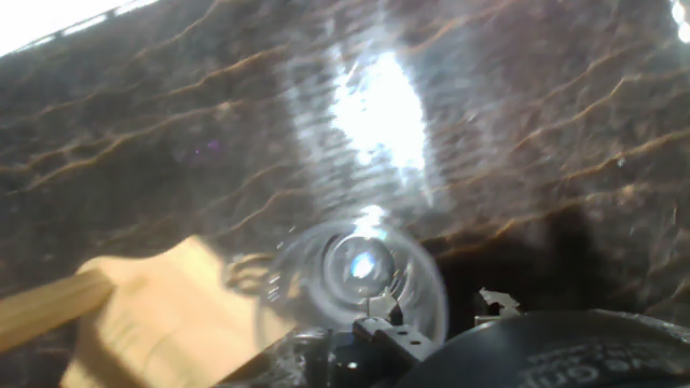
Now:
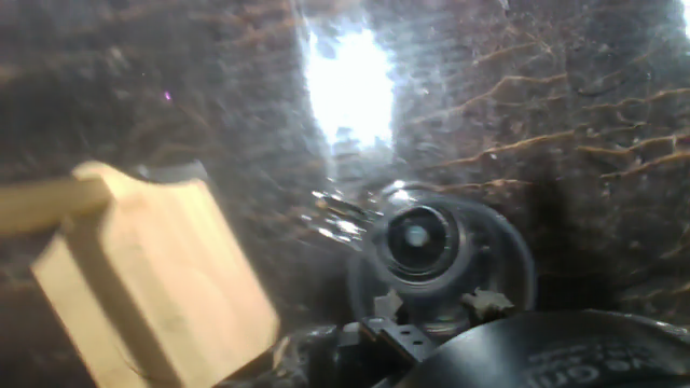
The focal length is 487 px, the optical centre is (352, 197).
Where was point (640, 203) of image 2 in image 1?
out of view
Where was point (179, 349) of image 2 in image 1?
out of view
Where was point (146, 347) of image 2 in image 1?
out of view
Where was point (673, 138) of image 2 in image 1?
out of view
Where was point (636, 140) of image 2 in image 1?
out of view
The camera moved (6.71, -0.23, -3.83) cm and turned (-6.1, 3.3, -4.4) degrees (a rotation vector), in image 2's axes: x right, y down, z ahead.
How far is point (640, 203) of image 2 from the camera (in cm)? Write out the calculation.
Match in image 1: out of view, so can't triangulate
Estimated depth ≈ 36.3 cm
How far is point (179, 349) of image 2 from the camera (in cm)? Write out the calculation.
Match in image 1: out of view, so can't triangulate
Estimated depth ≈ 38.6 cm
